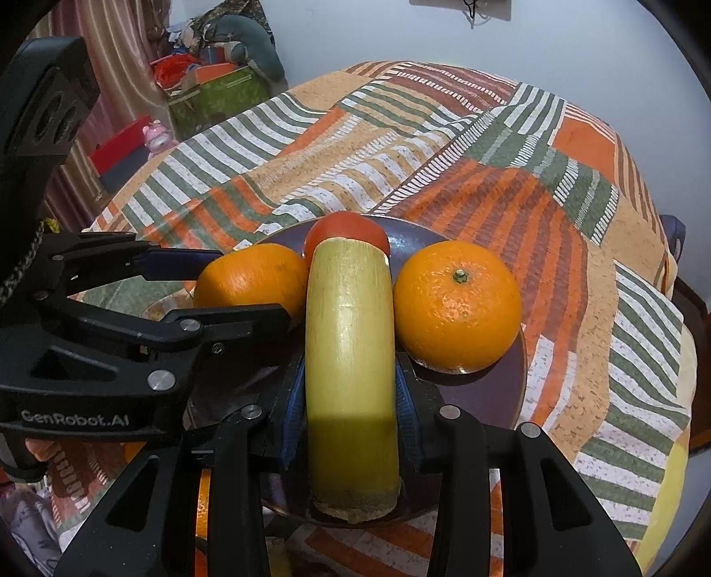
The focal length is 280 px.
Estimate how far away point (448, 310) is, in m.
0.108
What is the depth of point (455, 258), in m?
0.116
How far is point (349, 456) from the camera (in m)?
0.082
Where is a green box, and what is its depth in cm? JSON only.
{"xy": [218, 96], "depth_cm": 96.6}
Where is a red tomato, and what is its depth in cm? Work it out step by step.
Pixel: (347, 227)
Opposite edges: (305, 238), (384, 231)
Apparent size = √((384 - 305)² + (238 - 231)²) = 79 px
Real size ≈ 4.4 cm
Distance from the camera = focal length · real size / apparent size = 280 · 4.4 / 79 = 15.6 cm
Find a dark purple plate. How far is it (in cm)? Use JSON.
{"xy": [489, 391], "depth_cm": 12.0}
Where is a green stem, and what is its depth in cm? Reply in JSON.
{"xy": [461, 277], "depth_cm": 11.0}
